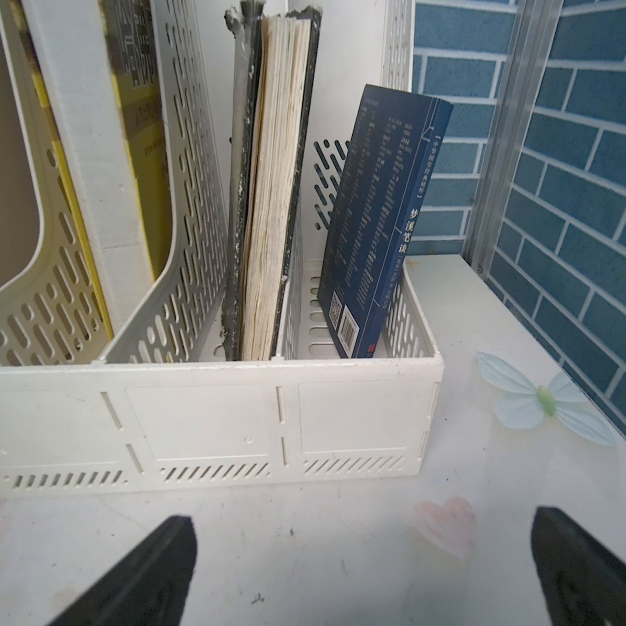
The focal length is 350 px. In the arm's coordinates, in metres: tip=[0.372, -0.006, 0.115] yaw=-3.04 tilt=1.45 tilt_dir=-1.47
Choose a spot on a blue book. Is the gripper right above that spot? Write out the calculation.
Blue book: at (399, 129)
Spot straight below the gripper: below the picture
Gap right in the picture ≈ 0.025 m
Gap up in the picture ≈ 0.199 m
Picture right, in the arm's axes = (cos(yaw), sin(yaw)) = (cos(-3.04), sin(-3.04)) = (-0.995, -0.101)
Picture up, in the arm's axes = (-sin(yaw), cos(yaw)) = (0.101, -0.995)
Move = gap right · picture right + gap up · picture up = 0.025 · (-0.995, -0.101) + 0.199 · (0.101, -0.995) = (-0.005, -0.201) m
Goal = tip + move = (0.372, -0.006) + (-0.005, -0.201) = (0.367, -0.207) m
Distance to move = √((-0.005)² + (-0.201)²) = 0.201 m
Lined up (within 0.02 m)? 0.201 ≥ 0.02, so no
